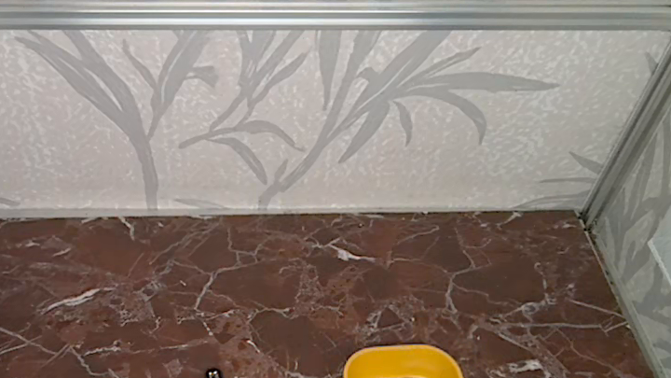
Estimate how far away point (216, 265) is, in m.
1.166
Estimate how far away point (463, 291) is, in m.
1.136
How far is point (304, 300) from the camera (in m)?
1.122
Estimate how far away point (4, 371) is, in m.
1.039
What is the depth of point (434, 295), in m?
1.131
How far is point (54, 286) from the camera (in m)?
1.141
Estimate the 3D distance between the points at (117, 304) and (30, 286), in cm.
15.6
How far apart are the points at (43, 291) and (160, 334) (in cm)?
21.6
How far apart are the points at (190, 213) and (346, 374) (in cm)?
46.6
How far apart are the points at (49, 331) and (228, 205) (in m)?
0.402
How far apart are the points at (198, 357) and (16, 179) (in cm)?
47.6
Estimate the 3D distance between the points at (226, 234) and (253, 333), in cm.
21.7
